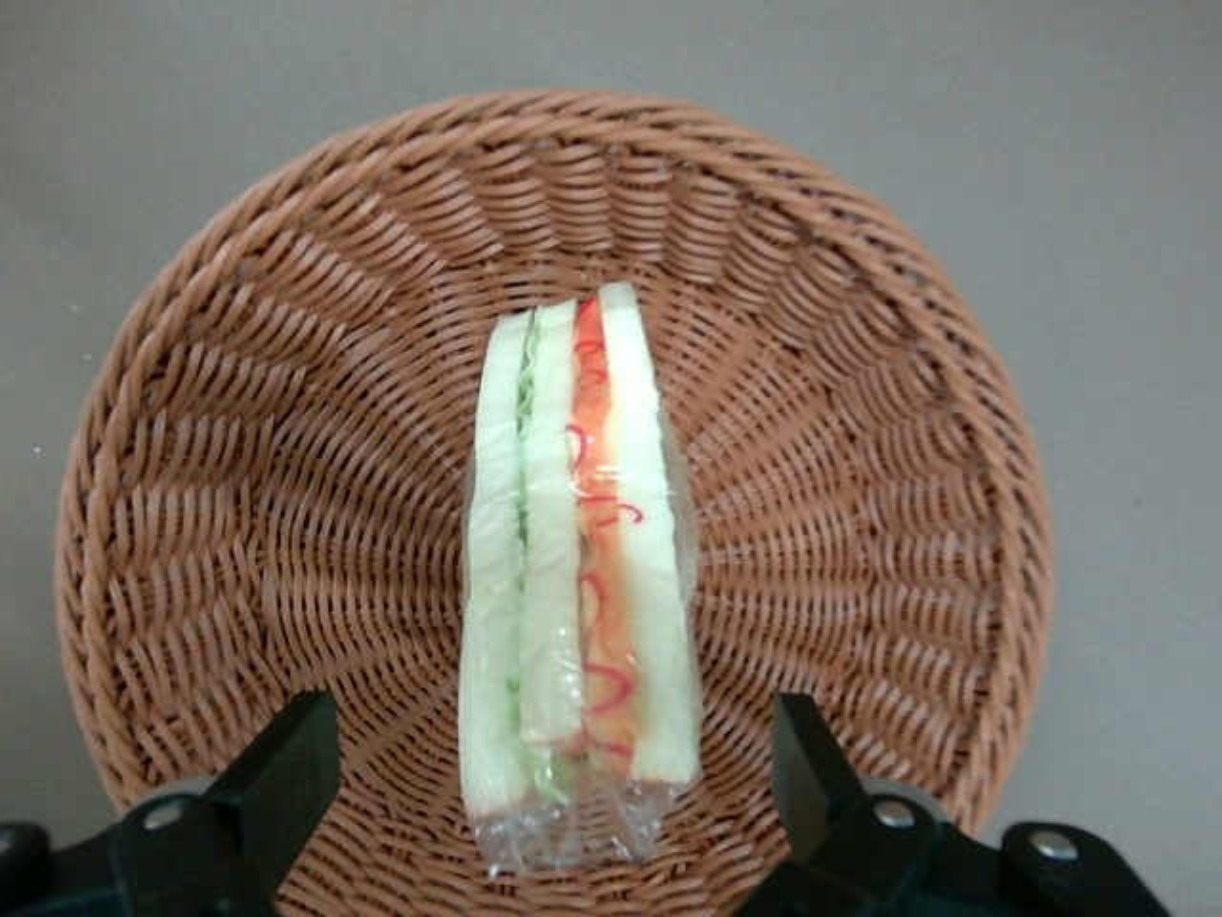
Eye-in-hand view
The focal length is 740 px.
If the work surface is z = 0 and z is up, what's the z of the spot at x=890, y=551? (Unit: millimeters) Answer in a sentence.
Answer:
The spot at x=890, y=551 is 20 mm above the work surface.
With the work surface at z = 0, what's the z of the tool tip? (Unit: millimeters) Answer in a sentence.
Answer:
The fingertips are 110 mm off the work surface.
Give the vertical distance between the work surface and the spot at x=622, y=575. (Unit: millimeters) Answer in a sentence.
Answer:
The spot at x=622, y=575 is 108 mm above the work surface.
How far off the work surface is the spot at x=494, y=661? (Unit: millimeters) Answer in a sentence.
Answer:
Measured up from the work surface, the spot at x=494, y=661 is at 113 mm.
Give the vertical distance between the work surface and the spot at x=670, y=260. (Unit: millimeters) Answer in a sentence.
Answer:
Relative to the work surface, the height of the spot at x=670, y=260 is 18 mm.
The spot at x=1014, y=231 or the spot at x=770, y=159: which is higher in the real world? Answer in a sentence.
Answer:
Of the spot at x=1014, y=231 and the spot at x=770, y=159, the spot at x=770, y=159 is higher.
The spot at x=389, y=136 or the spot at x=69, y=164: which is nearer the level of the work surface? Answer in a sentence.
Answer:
The one that's lower is the spot at x=69, y=164.
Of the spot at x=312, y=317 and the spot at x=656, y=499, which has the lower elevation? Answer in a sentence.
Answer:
The one that's lower is the spot at x=312, y=317.
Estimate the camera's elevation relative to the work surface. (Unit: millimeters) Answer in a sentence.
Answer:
The camera is 268 mm above the work surface.
